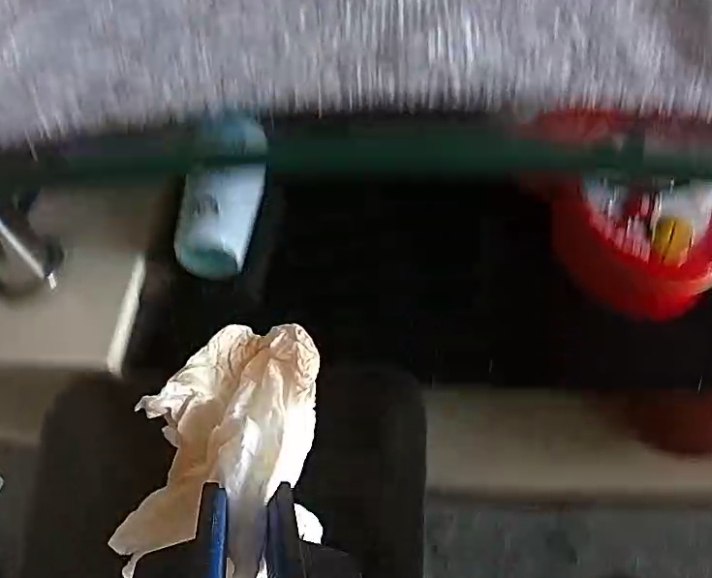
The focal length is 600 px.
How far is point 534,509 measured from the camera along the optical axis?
43.8cm

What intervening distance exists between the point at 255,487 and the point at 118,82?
12.3 cm

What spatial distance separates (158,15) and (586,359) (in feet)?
0.807

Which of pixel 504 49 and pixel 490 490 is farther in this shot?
pixel 490 490

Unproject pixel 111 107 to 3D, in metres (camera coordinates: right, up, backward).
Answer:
(-0.066, 0.053, -0.153)

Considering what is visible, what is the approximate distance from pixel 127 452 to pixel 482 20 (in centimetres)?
23.7

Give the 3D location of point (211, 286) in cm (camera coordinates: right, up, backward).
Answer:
(-8.1, 0.2, -32.9)

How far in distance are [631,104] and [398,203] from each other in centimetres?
22.2

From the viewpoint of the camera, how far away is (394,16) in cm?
16.2

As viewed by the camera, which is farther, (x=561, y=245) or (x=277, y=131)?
(x=561, y=245)

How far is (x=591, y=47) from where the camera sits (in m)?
0.147

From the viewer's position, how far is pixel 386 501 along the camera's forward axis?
9.40 inches

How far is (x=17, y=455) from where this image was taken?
49.0 cm

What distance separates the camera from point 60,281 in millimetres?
331

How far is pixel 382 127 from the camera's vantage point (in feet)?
0.458

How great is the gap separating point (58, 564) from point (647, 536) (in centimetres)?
43.1

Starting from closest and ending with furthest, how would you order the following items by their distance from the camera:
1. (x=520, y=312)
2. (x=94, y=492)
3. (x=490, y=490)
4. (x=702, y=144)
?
(x=702, y=144) < (x=94, y=492) < (x=520, y=312) < (x=490, y=490)

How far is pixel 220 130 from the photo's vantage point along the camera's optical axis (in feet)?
0.474

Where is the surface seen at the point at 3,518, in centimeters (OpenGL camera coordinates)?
(-32.7, -21.4, -45.9)

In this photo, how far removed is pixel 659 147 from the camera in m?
0.130

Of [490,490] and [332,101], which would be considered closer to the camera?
[332,101]

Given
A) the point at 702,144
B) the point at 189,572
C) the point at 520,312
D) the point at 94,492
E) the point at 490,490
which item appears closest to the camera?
the point at 189,572

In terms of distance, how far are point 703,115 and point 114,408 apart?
27.5 cm
